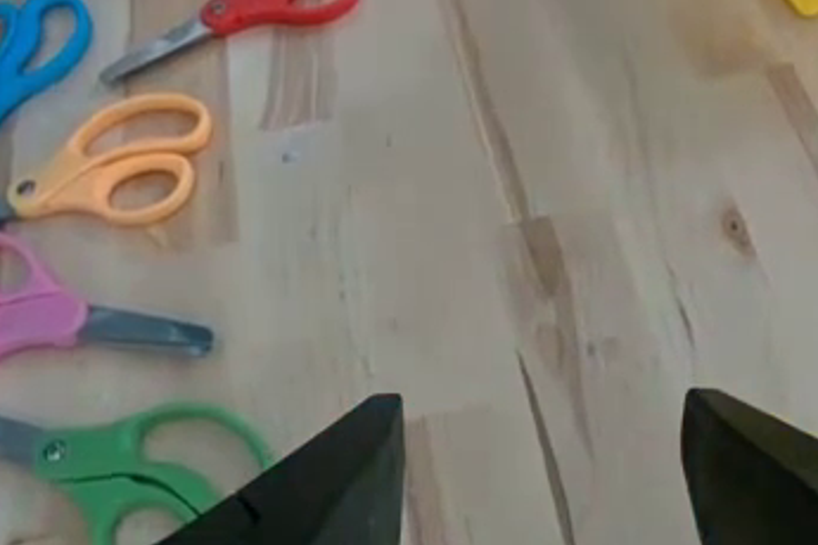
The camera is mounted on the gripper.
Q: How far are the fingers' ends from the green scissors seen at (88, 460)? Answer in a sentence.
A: The Euclidean distance from the gripper fingertips to the green scissors seen at (88, 460) is 18.7 cm.
